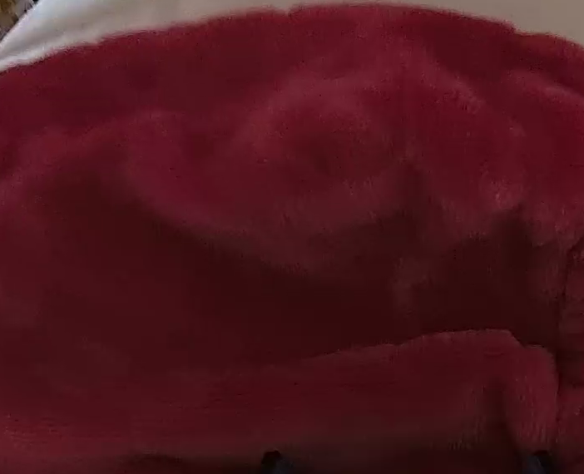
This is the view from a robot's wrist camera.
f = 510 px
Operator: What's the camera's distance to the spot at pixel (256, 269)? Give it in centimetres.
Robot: The spot at pixel (256, 269) sits about 12.9 cm away.
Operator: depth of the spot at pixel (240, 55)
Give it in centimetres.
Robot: Approximately 15.6 cm.
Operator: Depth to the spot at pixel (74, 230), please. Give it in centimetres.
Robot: The camera is 14.2 cm from the spot at pixel (74, 230).
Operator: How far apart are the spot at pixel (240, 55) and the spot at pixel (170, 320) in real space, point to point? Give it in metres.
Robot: Approximately 0.084 m.
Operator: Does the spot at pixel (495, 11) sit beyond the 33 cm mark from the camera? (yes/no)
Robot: no
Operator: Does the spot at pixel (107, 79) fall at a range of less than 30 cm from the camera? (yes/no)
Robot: yes
